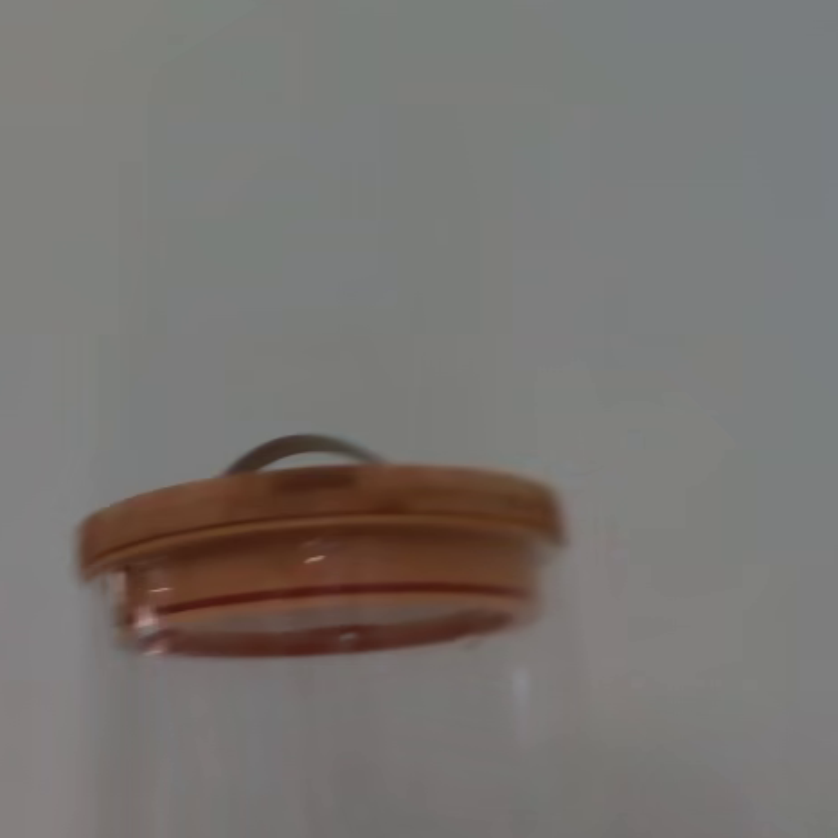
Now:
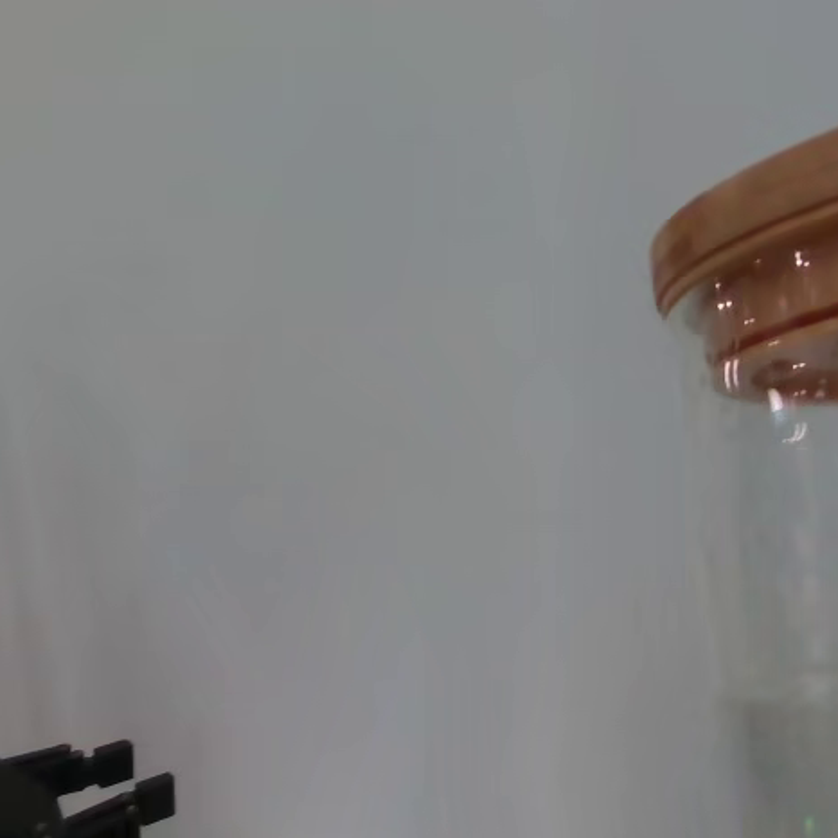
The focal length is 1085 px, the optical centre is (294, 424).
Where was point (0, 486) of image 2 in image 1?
out of view
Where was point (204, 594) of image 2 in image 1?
out of view
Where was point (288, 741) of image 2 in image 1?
out of view
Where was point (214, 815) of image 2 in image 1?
out of view
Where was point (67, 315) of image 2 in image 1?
out of view
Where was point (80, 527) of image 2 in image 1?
out of view
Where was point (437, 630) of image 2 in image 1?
out of view
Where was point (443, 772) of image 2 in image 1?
out of view
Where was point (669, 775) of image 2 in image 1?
out of view
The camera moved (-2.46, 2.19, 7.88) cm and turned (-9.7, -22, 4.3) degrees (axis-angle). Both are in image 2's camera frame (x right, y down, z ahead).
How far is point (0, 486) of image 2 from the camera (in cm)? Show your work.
Same point in image 1: out of view, so can't triangulate
Depth: about 99.4 cm
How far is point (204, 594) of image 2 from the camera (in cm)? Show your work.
Same point in image 1: out of view, so can't triangulate
Depth: about 71.8 cm
